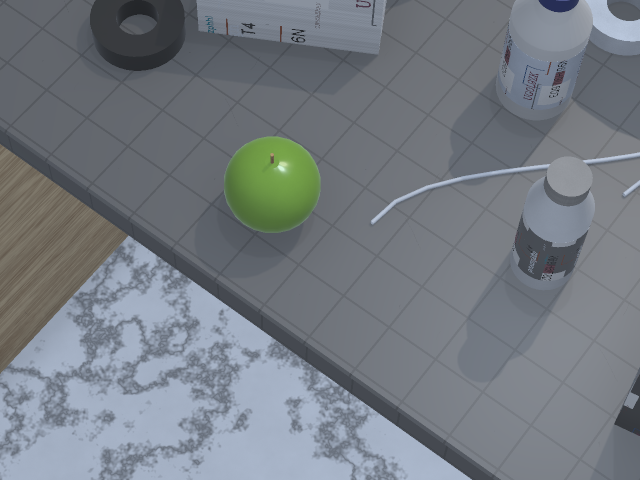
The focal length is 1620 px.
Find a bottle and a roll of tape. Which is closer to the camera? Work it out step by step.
Bottle: at (553, 225), depth ≈ 106.8 cm
Roll of tape: at (141, 45), depth ≈ 121.1 cm
Comparison: 106.8 < 121.1
Closer: bottle
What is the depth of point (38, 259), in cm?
184.7
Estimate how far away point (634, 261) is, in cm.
115.9
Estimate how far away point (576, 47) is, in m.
1.14
